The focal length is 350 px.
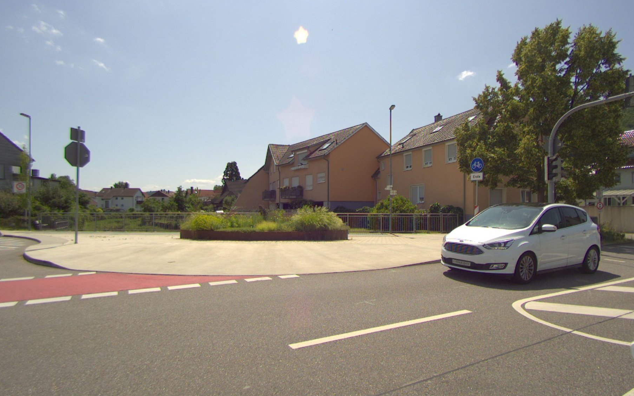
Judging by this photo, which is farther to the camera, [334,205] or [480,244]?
[334,205]

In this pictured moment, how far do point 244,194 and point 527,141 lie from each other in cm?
4024

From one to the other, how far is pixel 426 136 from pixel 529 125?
488 inches

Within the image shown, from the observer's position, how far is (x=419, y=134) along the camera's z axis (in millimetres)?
32012

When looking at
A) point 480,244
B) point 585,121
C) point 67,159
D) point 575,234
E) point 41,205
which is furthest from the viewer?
point 41,205

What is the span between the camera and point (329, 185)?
3469 centimetres

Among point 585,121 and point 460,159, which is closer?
point 585,121

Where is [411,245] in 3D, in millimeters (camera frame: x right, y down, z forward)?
(3055, 1474, 11214)

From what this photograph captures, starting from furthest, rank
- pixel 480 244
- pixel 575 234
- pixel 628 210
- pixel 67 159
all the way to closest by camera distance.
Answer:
pixel 628 210
pixel 67 159
pixel 575 234
pixel 480 244

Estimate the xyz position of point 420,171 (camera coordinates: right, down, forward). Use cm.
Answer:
(870, -210, 2926)

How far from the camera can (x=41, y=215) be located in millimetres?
30442

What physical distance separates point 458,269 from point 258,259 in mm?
4842

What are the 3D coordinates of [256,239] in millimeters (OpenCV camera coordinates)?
(-2139, 1424, 12237)

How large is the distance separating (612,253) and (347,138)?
85.9 feet

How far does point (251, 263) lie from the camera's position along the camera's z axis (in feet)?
27.0

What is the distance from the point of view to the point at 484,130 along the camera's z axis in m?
19.3

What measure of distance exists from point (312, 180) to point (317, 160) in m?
2.12

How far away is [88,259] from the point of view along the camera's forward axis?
336 inches

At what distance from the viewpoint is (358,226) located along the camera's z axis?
27982 mm

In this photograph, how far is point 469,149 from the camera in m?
18.0

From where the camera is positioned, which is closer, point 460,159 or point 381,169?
point 460,159

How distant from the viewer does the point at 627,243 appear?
14027 mm

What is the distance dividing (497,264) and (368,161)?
2939 centimetres
